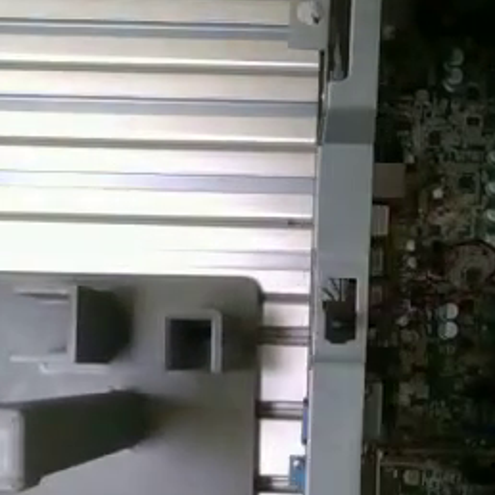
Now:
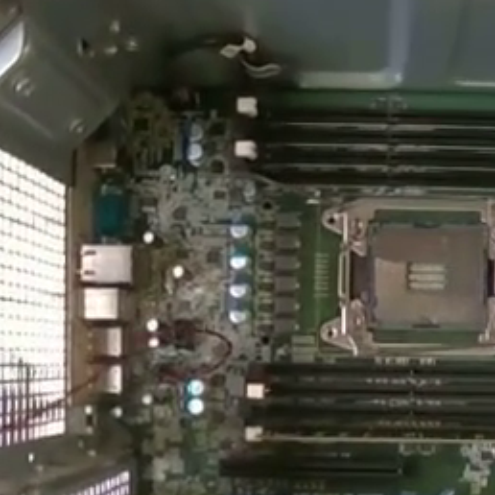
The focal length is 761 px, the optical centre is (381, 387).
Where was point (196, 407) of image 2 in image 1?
[450, 331]
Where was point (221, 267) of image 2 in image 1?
[473, 193]
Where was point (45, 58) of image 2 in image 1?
out of view
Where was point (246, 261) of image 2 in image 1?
out of view
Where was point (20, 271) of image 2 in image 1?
hidden
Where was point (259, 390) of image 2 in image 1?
out of view
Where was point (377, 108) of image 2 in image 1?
out of view
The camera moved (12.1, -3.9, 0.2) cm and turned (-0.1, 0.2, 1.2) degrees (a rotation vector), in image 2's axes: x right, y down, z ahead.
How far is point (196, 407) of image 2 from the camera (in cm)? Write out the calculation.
In image 1: (450, 331)
Lens distortion: small
Corrected for the turn = (450, 331) rotated by (0.1, -0.2, -1.2) degrees = (446, 328)
Parallax in x = 446 - 196 = 250 px
Pixels from centre = 446 - 381 = 65 px
Depth = (focal length * move right - pixels from centre * move ahead) / parallax = (761 * 12.1 - 65 * 0.2) / 250 = (9208.1 - 13) / 250 = 9195.1 / 250 = 36.8 cm
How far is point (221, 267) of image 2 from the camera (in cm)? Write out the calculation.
In image 1: (473, 193)
Lens distortion: small
Corrected for the turn = (473, 193) rotated by (0.1, -0.2, -1.2) degrees = (466, 190)
Parallax in x = 466 - 221 = 245 px
Pixels from centre = 466 - 381 = 85 px
Depth = (focal length * move right - pixels from centre * move ahead) / parallax = (761 * 12.1 - 85 * 0.2) / 245 = (9208.1 - 17) / 245 = 9191.1 / 245 = 37.5 cm
